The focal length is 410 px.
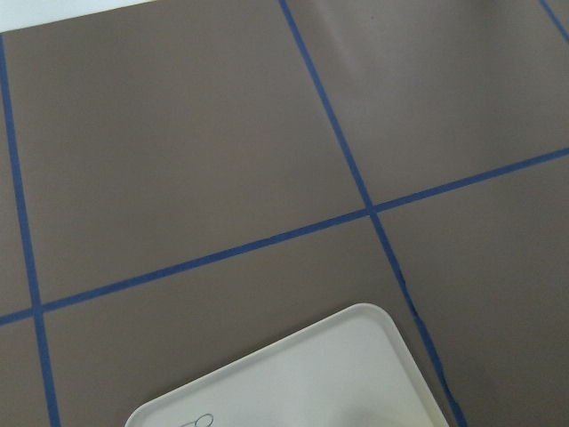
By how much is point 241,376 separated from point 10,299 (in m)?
0.262

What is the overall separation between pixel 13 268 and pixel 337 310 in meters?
0.358

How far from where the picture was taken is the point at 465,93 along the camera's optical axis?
53.7 cm

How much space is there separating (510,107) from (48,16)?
61.8 cm

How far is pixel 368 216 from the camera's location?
48.5 cm

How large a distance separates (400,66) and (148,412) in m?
0.505

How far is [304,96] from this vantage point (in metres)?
0.526

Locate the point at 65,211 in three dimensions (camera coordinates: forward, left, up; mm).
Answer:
(472, 251, 5)

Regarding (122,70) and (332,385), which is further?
(122,70)

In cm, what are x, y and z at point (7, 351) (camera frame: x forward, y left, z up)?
(42.7, 28.8, -14.1)

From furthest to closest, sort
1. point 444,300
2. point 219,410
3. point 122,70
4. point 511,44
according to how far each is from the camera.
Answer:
point 511,44 → point 122,70 → point 444,300 → point 219,410

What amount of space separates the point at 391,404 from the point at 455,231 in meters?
0.206

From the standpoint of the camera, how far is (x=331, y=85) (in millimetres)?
533

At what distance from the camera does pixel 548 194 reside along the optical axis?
50.2 cm

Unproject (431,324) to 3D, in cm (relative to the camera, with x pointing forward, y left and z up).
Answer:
(45.3, -16.1, -11.9)

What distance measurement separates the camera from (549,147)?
0.520m

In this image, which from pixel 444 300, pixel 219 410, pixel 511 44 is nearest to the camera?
pixel 219 410

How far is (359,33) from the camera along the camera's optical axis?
1.825 ft

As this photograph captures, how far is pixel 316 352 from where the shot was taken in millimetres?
439

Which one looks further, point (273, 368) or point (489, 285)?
point (489, 285)

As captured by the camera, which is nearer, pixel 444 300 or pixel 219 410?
pixel 219 410

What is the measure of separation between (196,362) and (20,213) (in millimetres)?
262

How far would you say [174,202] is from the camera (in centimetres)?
48.1
